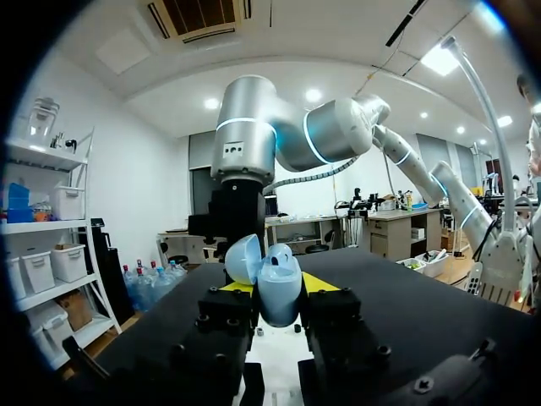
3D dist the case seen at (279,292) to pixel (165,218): 3.00 m
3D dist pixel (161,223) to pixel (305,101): 2.86 m
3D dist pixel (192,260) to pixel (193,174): 1.58 m
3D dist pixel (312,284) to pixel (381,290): 0.34 m
